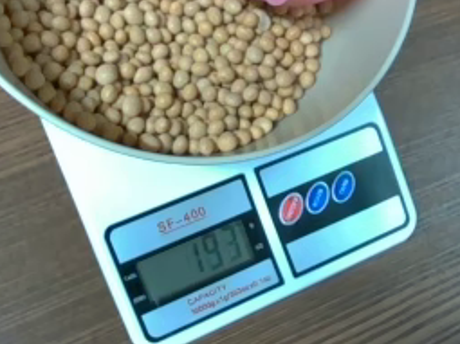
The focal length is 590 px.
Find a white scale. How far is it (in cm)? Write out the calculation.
Location: (215, 236)
Edge pixels: (93, 243), (384, 127)
Apparent size = sqrt((384 - 93)^2 + (243 - 127)^2) = 313 px
Physical size ≈ 14.9 cm
Distance = focal length * physical size / apparent size = 590 * 14.9 / 313 = 28.1 cm
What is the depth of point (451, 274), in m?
0.31
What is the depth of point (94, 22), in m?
0.22
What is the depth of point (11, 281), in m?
0.26
